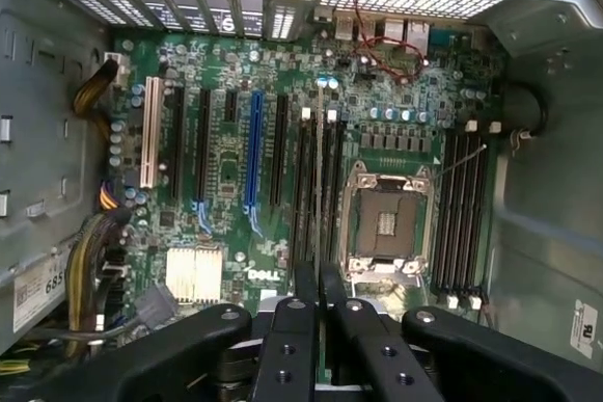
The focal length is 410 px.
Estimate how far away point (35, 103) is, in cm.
23.2
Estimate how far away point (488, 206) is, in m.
0.35
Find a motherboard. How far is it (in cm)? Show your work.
Position in the image: (264, 157)
Edges: (108, 171), (456, 171)
Span in the image = 456 − 108 = 348 px
Real span ≈ 28.9 cm
Distance = focal length × real span / span in the image = 410 × 28.9 / 348 = 34.0 cm
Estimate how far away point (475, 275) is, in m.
0.35
